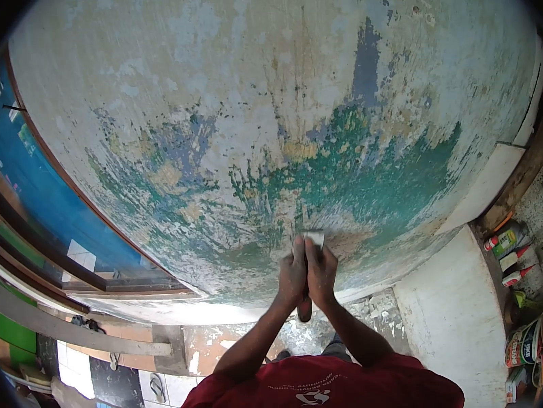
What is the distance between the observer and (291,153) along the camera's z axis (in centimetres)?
24.6

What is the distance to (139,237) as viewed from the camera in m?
0.332

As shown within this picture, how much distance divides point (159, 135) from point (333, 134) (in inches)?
7.76

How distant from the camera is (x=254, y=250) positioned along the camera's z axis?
42.6 cm

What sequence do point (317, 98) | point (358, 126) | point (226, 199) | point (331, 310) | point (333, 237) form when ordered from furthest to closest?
point (333, 237) → point (331, 310) → point (226, 199) → point (358, 126) → point (317, 98)

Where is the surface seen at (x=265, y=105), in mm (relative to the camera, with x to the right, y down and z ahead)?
(-7, -98, 194)

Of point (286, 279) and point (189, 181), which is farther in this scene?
point (286, 279)

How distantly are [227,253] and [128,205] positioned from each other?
22.4cm

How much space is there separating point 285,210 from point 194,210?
14.2 centimetres

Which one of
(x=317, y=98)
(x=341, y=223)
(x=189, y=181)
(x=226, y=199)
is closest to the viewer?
(x=317, y=98)

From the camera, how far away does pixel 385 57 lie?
0.154m

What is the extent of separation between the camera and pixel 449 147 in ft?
0.851

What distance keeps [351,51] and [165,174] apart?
252 mm

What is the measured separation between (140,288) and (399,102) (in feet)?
3.031

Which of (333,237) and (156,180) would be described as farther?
(333,237)

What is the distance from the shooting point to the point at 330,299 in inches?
13.46

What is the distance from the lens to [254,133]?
0.219m

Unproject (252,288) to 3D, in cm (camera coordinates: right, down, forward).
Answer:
(-6.2, 26.9, 63.3)

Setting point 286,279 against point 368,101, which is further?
point 286,279

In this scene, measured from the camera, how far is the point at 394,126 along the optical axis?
224 millimetres

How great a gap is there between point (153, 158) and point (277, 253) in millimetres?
324

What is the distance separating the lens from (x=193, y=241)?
36.9 centimetres

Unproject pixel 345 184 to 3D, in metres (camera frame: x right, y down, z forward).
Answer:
(0.112, -0.031, 0.303)
